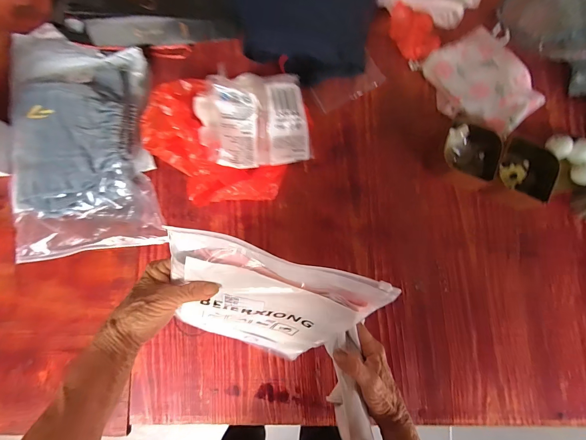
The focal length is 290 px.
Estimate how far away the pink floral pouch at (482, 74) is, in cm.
55.9
